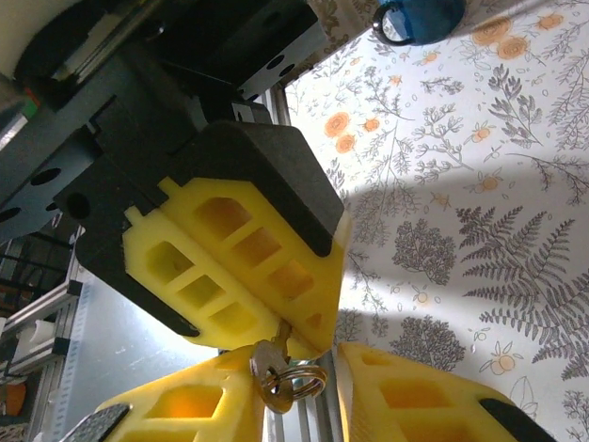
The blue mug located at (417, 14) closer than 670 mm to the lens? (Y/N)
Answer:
Y.
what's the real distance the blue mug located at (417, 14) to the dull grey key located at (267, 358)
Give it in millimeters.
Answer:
447 mm.
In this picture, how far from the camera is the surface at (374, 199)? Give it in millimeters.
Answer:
405 mm.
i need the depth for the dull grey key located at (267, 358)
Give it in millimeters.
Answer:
84 mm.
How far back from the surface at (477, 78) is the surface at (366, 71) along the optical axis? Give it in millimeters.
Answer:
110 mm.
